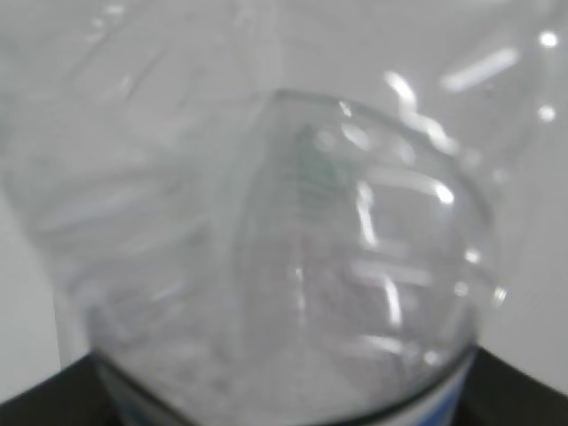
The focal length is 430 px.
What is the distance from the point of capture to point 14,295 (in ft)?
1.248

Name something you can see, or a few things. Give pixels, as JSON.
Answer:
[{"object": "bottle", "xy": [284, 223]}]

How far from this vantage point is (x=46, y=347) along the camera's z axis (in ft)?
1.327

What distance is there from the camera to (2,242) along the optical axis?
374 mm

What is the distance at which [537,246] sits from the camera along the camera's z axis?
32.4cm
